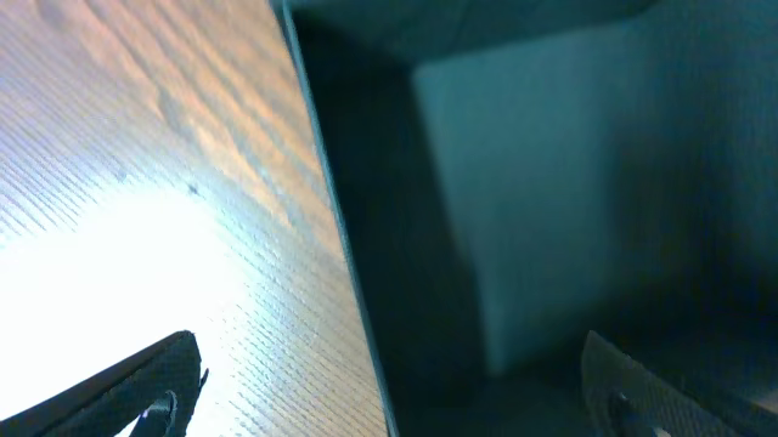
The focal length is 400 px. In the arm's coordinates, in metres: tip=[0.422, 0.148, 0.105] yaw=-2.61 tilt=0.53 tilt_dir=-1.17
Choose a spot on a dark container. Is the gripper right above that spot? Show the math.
Dark container: at (547, 129)
Spot straight below the gripper: (369, 303)
Gap right in the picture ≈ 0.097 m
Gap up in the picture ≈ 0.096 m
Picture right, in the arm's axes = (cos(yaw), sin(yaw)) = (cos(-2.61), sin(-2.61)) = (-0.862, -0.507)
Picture up, in the arm's axes = (-sin(yaw), cos(yaw)) = (0.507, -0.862)
Move = gap right × picture right + gap up × picture up = 0.097 × (-0.862, -0.507) + 0.096 × (0.507, -0.862) = (-0.035, -0.132) m
Goal = tip + move = (0.422, 0.148) + (-0.035, -0.132) = (0.387, 0.016) m
Length of the move = √((-0.035)² + (-0.132)²) = 0.137 m
Lined up (within 0.02 m)? 0.137 ≥ 0.02, so no
